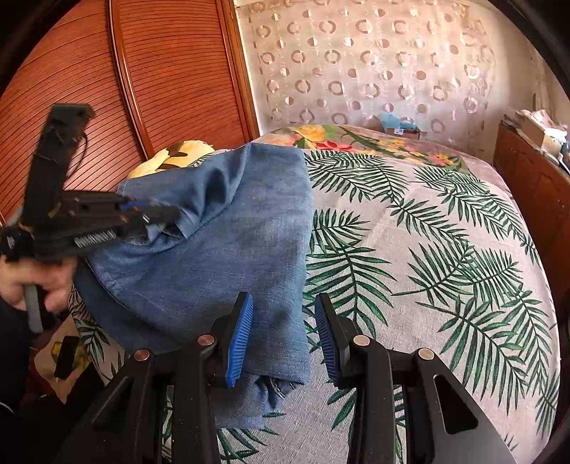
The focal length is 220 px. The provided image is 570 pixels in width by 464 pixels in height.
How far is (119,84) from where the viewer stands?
0.594 m

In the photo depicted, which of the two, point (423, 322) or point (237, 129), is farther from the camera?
point (237, 129)

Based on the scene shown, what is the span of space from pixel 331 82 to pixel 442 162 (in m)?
1.303

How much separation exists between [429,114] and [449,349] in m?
2.123

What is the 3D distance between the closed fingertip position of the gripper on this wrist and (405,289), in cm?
14.5

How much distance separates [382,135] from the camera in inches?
52.55

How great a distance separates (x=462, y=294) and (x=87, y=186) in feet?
3.505

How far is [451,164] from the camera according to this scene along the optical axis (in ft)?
3.324

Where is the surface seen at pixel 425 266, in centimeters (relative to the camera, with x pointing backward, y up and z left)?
(-22.4, -1.8, -15.7)

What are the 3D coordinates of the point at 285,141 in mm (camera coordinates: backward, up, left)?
(-1281, 632, -18)

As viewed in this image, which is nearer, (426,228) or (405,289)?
(405,289)

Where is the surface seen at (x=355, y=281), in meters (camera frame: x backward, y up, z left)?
(-0.226, -0.031, -0.073)

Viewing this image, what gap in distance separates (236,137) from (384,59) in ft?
4.731

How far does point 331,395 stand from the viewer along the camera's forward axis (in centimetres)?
15.4

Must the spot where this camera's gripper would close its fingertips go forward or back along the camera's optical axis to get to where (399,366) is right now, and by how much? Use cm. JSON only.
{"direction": "back", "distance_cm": 5.7}

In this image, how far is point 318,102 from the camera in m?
1.906

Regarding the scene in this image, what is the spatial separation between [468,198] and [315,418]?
390 mm

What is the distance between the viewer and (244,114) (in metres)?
1.346

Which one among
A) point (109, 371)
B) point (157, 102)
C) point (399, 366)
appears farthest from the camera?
point (157, 102)

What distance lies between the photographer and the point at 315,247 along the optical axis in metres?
0.266

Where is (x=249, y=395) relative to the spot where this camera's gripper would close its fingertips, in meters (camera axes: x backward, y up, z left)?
(0.000, -0.055, 0.022)

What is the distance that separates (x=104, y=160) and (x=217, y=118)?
2.350 feet

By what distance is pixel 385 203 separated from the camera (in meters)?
0.307

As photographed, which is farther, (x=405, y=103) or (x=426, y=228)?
(x=405, y=103)

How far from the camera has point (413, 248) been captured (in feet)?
0.802

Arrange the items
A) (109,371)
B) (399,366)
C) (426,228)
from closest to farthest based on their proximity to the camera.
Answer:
(399,366) → (109,371) → (426,228)

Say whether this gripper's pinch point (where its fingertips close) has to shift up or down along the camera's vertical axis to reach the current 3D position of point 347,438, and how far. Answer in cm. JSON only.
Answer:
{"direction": "down", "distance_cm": 10.1}
